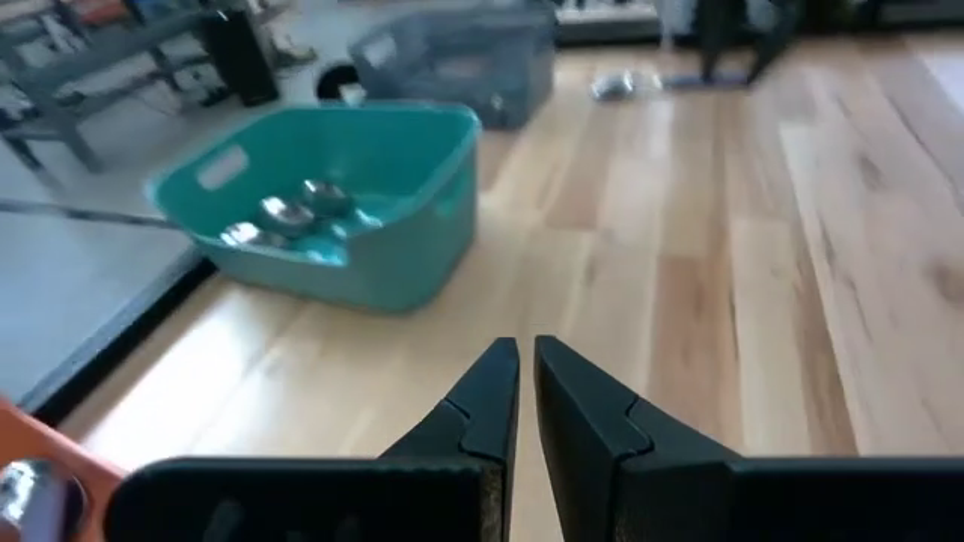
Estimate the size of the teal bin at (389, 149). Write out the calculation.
Physical size: about 21.0 cm
Edge pixels: (160, 207), (475, 207)
Size in pixels = 475 - 160 = 315 px
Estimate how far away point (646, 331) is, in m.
0.270
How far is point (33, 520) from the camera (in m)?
0.218
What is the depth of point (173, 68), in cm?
345.0
